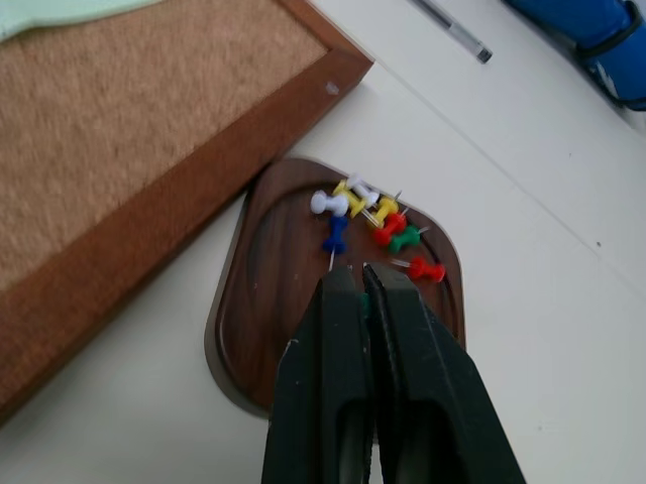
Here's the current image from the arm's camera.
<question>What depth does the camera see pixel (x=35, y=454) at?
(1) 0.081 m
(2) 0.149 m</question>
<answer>(1) 0.081 m</answer>
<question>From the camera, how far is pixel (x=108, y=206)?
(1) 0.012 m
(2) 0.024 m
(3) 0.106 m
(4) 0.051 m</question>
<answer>(3) 0.106 m</answer>
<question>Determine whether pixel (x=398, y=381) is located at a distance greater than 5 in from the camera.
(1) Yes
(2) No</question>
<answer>(2) No</answer>
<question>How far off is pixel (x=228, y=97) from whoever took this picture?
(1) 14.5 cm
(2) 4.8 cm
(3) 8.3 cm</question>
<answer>(1) 14.5 cm</answer>
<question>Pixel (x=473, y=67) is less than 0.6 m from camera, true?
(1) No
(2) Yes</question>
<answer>(2) Yes</answer>
